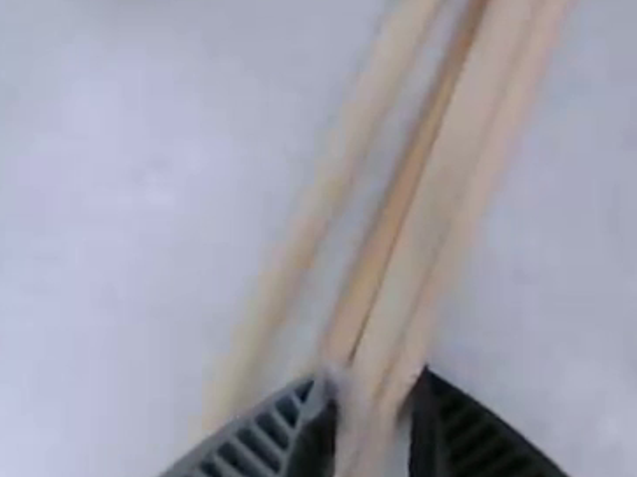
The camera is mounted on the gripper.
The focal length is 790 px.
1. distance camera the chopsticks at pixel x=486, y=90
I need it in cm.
~13.0 cm
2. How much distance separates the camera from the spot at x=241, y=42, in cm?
~13.7 cm
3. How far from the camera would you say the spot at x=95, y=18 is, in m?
~0.140 m
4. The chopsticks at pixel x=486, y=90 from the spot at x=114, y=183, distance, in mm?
~68 mm
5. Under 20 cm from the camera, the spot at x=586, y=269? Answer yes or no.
Yes
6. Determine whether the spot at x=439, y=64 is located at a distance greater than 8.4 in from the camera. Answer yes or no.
No
